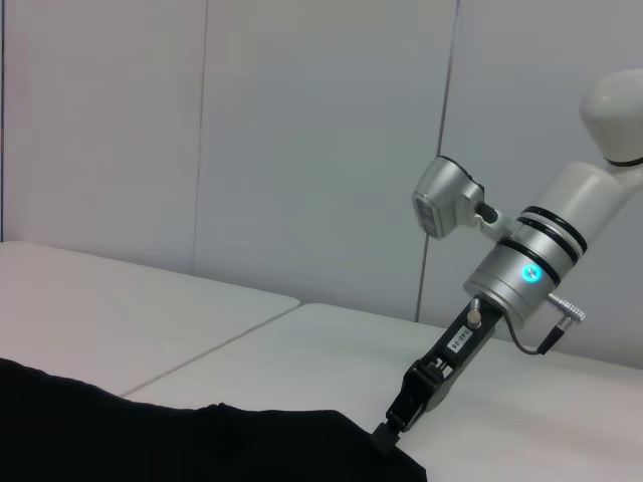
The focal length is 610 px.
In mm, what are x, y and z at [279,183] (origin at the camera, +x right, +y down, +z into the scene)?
(-52, -91, 907)

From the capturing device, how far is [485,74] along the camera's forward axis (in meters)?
0.777

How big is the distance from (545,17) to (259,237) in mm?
485

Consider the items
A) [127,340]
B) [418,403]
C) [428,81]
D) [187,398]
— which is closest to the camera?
[418,403]

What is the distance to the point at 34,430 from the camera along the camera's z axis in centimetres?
45.5

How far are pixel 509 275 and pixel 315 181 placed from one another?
1.509ft

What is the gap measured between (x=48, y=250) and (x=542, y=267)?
2.687 ft

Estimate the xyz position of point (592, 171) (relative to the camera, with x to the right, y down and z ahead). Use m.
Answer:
(0.217, -0.058, 0.483)

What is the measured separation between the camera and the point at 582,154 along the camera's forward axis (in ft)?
2.471

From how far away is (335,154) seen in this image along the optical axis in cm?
86.9

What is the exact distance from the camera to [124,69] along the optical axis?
95.9 centimetres

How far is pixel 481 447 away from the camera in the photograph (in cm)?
51.1

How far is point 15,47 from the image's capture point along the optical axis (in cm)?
101.4

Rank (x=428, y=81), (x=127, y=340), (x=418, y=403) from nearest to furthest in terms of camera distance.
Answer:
1. (x=418, y=403)
2. (x=127, y=340)
3. (x=428, y=81)

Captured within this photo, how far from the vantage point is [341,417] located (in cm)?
51.5

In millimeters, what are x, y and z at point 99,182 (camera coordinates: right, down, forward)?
(-352, -103, 1009)

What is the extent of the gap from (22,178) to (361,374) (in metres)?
0.727

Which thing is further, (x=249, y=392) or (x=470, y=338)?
(x=249, y=392)

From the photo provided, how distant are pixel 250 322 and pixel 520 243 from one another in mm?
389

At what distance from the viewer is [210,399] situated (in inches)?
21.63

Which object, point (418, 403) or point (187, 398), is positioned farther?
point (187, 398)

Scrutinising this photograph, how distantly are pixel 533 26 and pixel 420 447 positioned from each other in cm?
52.7
